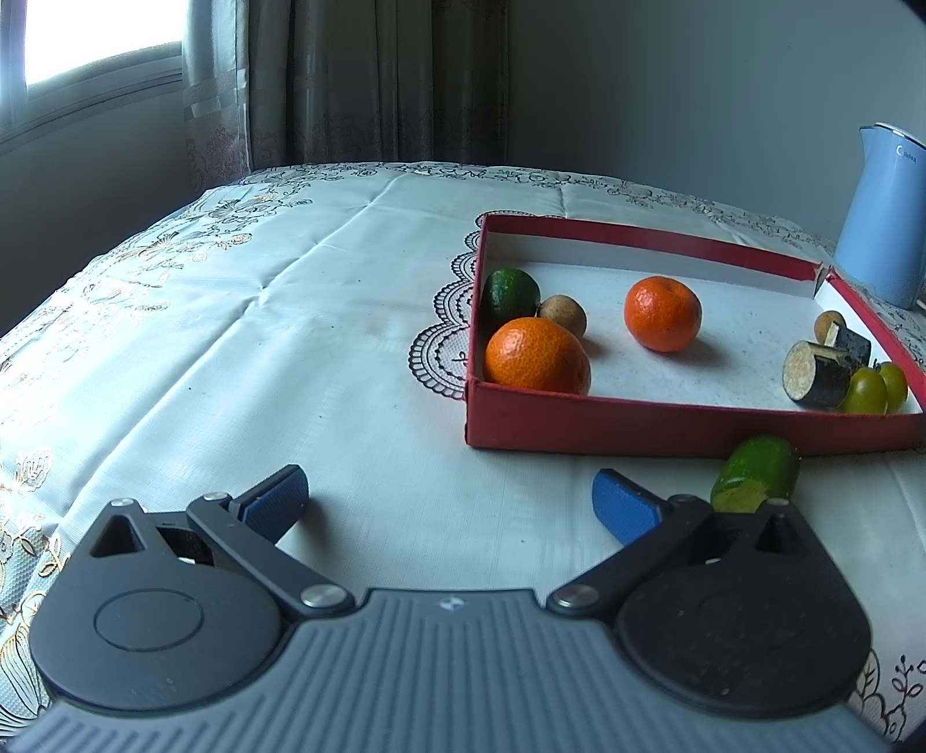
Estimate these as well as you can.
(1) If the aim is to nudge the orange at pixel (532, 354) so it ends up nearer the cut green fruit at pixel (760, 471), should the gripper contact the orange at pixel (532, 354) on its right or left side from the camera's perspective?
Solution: left
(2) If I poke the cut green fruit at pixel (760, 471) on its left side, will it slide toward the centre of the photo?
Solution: no
